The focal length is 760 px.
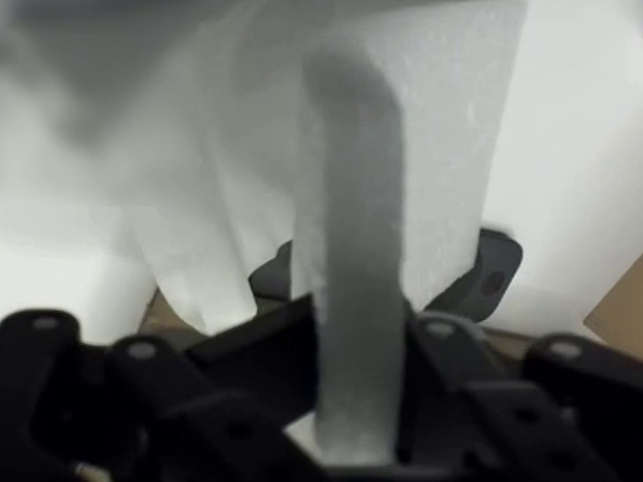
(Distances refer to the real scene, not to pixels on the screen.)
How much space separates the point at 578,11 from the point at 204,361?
0.268 m

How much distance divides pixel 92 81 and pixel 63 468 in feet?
0.469

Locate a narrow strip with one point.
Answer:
(358, 202)

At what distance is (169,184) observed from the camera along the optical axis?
228 millimetres

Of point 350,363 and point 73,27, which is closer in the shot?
point 350,363

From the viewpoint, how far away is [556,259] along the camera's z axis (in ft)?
1.323

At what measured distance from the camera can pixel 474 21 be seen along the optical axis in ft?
0.967

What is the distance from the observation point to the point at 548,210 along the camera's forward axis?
382 millimetres

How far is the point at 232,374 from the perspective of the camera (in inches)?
4.79

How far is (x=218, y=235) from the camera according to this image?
0.251 m

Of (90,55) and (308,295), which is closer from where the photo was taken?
(308,295)

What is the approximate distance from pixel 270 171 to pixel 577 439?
17.6cm

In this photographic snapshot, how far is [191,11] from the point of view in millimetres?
228

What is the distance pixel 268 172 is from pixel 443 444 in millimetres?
161

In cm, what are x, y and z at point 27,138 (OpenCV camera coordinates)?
(-9.5, -3.3, 23.3)

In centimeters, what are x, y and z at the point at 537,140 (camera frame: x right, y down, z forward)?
(9.3, -4.5, 35.5)

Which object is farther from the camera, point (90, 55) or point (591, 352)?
point (90, 55)

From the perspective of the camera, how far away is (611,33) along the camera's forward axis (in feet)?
1.125
